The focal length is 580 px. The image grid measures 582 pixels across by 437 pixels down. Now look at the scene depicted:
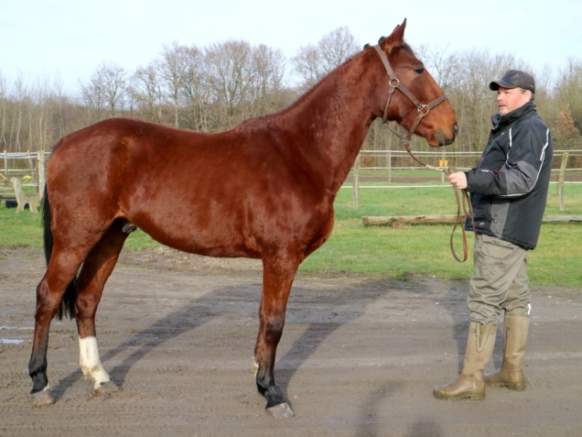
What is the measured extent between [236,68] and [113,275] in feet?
98.1

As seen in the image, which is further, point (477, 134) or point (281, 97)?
point (477, 134)

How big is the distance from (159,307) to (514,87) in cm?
469

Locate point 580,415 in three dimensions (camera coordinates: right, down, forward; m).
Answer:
(2.05, 1.39, 4.08)

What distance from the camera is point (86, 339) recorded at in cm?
463

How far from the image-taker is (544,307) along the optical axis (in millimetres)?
7259

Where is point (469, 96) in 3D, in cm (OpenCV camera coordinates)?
(1207, -821, 3893)

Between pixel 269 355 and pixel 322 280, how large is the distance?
4.62 meters

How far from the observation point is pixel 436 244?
38.8 feet

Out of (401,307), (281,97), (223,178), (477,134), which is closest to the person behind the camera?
(223,178)

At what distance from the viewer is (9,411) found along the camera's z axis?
402 cm

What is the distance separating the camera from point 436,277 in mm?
9108

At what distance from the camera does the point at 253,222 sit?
414cm

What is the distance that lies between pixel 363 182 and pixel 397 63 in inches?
913

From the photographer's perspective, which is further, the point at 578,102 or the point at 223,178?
the point at 578,102

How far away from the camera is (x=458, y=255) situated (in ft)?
36.3

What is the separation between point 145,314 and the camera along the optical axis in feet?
21.7

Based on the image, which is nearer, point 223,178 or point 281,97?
point 223,178

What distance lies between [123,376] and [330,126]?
2.64 metres

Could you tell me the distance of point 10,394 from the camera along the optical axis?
170 inches

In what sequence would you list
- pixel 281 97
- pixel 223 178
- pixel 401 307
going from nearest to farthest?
pixel 223 178 < pixel 401 307 < pixel 281 97

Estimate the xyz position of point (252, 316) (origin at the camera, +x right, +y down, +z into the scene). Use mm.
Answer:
(-446, 1123, 6621)

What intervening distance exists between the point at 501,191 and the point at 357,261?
20.5 ft
